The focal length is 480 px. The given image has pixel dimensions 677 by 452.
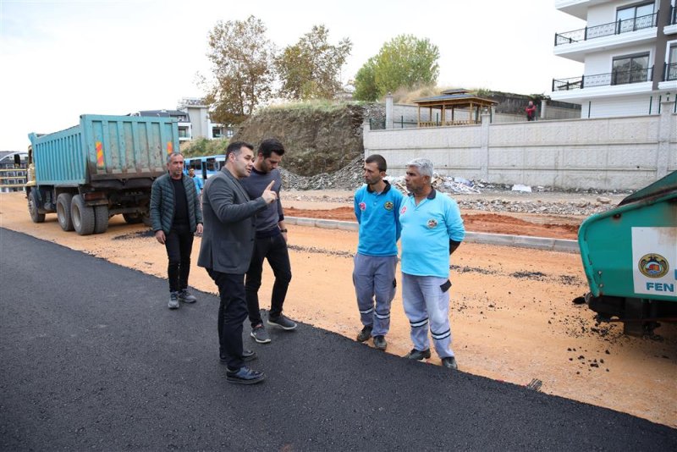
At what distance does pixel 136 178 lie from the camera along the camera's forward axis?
1266 centimetres

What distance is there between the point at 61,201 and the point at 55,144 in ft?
5.49

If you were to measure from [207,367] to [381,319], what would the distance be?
1607 mm

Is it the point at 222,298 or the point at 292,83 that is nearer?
the point at 222,298

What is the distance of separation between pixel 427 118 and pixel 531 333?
26039 millimetres

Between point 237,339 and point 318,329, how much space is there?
1.34 metres

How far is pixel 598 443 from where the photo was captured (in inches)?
113

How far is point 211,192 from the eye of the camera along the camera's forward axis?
3678mm

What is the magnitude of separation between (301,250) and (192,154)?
34.1 meters

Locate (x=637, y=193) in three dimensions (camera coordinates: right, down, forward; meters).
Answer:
(2.89, -0.31, 4.61)

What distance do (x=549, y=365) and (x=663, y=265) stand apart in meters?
1.17

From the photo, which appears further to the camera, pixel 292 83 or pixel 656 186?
pixel 292 83

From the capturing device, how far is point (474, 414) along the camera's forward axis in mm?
3244

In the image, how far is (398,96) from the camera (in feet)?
113

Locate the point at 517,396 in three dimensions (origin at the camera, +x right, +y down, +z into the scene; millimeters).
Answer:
(1303, 1242, 3469)

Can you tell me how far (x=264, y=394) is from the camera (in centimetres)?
361

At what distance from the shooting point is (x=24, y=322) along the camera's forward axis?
5480 mm

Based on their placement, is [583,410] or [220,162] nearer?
[583,410]

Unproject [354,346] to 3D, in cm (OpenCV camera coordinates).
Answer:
(15, 114, 448)

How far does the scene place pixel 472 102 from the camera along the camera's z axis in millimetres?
25219

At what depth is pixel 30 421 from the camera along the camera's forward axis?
10.9ft

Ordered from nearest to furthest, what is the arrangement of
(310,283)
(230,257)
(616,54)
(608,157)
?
(230,257), (310,283), (608,157), (616,54)

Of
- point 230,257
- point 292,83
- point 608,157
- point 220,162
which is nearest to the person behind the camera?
point 230,257
